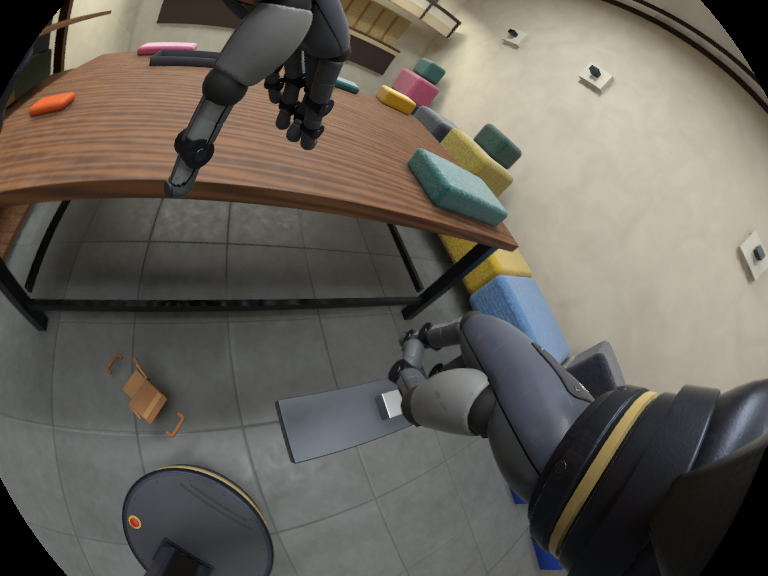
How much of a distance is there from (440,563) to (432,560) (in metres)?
0.072

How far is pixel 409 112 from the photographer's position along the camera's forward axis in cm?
159.5

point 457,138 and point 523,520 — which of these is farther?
point 457,138

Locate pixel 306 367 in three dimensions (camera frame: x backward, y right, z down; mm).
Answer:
(-1189, -381, 391)

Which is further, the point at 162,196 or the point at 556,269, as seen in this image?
the point at 556,269

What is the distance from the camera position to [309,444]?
0.836ft

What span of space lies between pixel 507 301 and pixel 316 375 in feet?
4.221

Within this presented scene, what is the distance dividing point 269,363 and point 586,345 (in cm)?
256.5

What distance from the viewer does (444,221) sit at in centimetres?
81.7

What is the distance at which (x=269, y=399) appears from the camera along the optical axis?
1.006m

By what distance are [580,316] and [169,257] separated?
316.4 cm

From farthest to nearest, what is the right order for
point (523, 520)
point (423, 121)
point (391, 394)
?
point (423, 121)
point (523, 520)
point (391, 394)

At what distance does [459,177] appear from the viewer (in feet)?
2.922

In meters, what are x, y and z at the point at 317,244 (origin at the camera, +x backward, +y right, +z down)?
(-1.672, -0.445, -0.291)

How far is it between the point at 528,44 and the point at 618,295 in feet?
10.720

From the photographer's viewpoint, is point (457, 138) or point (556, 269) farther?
point (556, 269)

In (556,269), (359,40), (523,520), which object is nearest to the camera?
(523,520)

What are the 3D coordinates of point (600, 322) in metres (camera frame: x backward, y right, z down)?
(-1.760, 1.977, 0.315)

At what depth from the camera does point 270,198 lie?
0.507m

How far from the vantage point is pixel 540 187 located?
222.2 cm

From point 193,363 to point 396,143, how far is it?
1.354 m

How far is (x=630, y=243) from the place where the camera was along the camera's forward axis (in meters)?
1.507

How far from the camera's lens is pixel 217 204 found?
139.2cm
